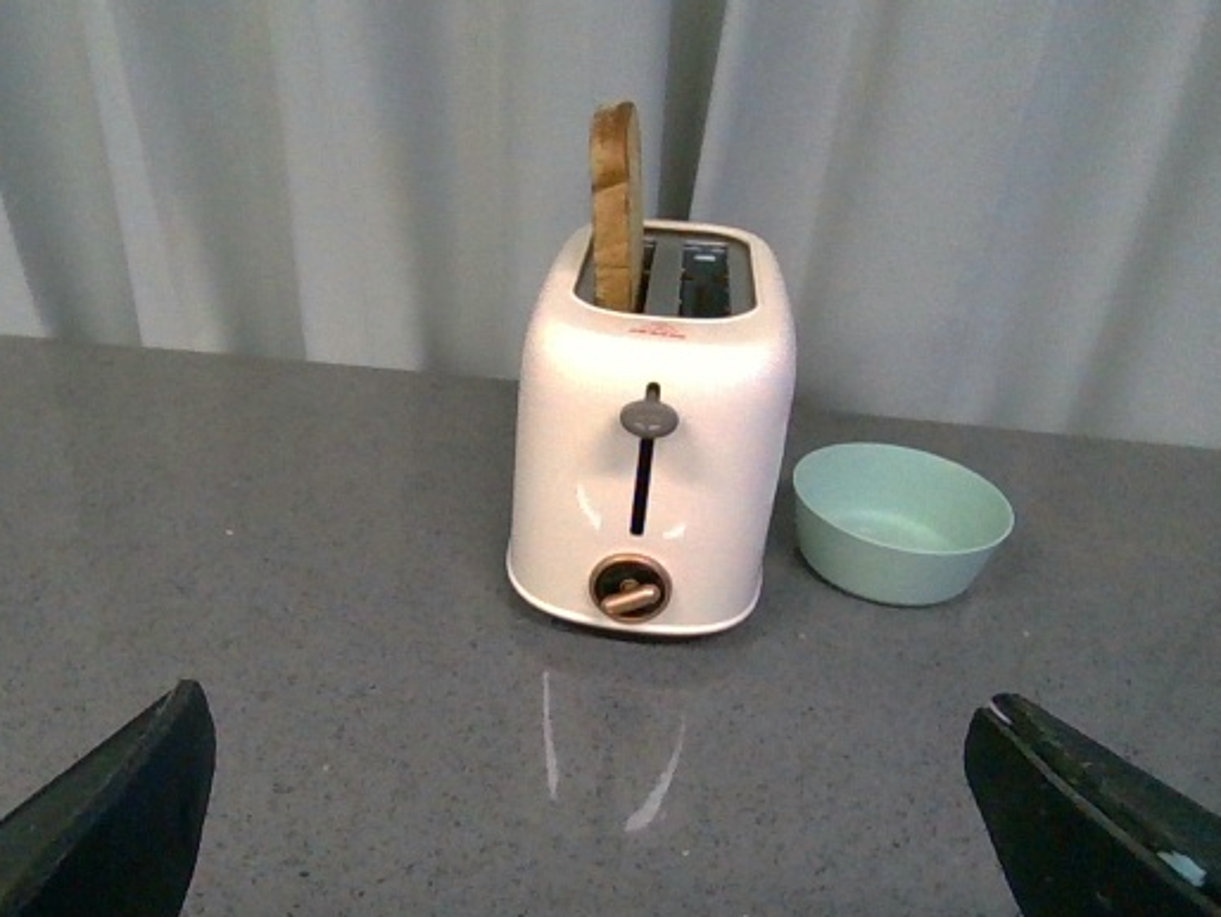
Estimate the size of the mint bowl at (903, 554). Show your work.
Real span ~ 11.1 cm
Edges: (797, 505), (997, 545)
Span in the image = sqrt((997 - 797)**2 + (545 - 505)**2) = 204 px
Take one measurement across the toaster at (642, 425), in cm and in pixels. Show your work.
Real span ~ 12.1 cm
Edges: (518, 411), (782, 442)
Span in the image = sqrt((782 - 518)**2 + (442 - 411)**2) = 266 px
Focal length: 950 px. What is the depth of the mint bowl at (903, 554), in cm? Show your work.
Depth = focal length * real span / span in the image = 950 * 11.1 / 204 = 51.7 cm
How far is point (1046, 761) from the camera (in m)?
0.088
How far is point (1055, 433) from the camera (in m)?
0.729
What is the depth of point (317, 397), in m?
0.744
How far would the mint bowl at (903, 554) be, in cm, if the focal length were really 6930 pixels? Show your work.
Depth = focal length * real span / span in the image = 6930 * 11.1 / 204 = 377.1 cm
